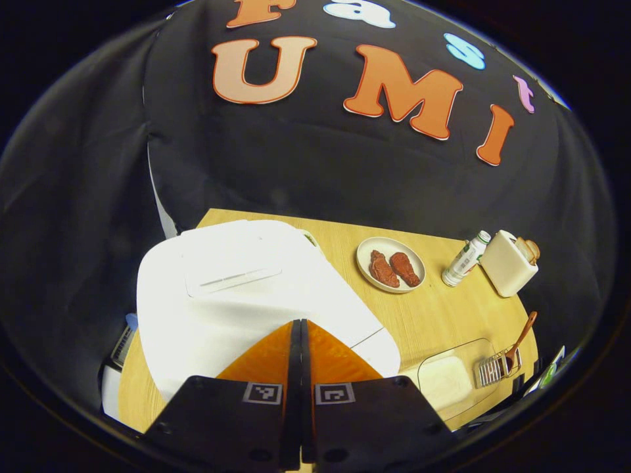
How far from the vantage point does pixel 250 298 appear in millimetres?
169

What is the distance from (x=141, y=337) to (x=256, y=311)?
106 mm

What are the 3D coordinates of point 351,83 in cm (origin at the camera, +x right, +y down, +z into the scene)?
(11.3, -48.8, 43.6)

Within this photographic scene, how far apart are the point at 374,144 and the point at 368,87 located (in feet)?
0.69

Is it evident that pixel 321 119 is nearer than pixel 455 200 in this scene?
Yes

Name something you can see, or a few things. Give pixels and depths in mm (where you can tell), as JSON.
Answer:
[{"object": "clear container", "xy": [451, 381]}, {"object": "white rice cooker", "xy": [246, 288], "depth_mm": 178}]

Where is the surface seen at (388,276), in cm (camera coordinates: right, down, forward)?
(18.5, 11.5, 50.2)

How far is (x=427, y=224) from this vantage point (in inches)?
30.38

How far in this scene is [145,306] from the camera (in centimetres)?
12.9

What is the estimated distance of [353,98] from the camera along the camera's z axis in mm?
471

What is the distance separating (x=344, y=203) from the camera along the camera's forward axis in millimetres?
722

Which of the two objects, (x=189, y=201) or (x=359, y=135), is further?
(x=189, y=201)

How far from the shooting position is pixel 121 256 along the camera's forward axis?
51.2cm

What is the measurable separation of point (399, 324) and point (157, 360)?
0.45m

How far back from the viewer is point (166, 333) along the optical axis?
0.12 meters

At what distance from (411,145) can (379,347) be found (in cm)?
64.4

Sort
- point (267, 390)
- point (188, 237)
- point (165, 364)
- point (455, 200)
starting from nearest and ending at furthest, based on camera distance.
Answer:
1. point (267, 390)
2. point (165, 364)
3. point (188, 237)
4. point (455, 200)

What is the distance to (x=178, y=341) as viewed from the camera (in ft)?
0.38
